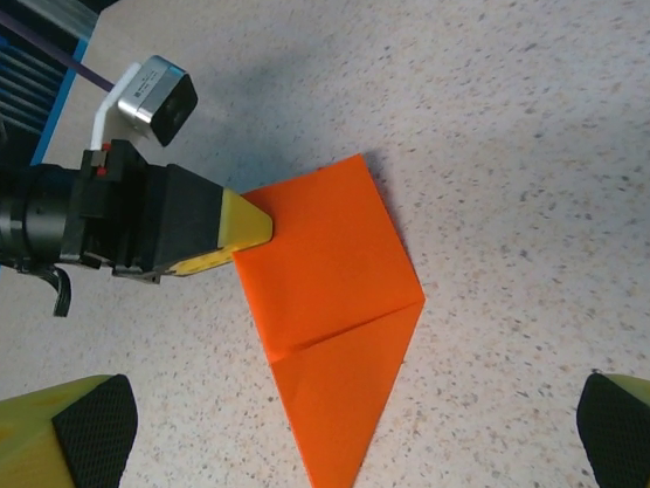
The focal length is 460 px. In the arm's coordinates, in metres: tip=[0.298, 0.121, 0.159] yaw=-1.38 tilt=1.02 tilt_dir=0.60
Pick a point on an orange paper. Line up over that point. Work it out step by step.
Orange paper: pixel (332, 288)
Spot straight below the gripper: (537, 420)
Error right in the picture ≈ -0.099 m
Error up in the picture ≈ 0.075 m
Picture right, in the arm's axes = (cos(yaw), sin(yaw)) = (cos(-1.38), sin(-1.38)) = (0.190, -0.982)
Picture up, in the arm's axes = (-sin(yaw), cos(yaw)) = (0.982, 0.190)
Move = error right * picture right + error up * picture up = -0.099 * (0.190, -0.982) + 0.075 * (0.982, 0.190) = (0.055, 0.111) m
Goal = tip + move = (0.298, 0.121) + (0.055, 0.111) = (0.353, 0.232) m
Distance to move = sqrt(0.055^2 + 0.111^2) = 0.124 m
Lined up before the move (within 0.02 m)? 0.124 >= 0.02, so no
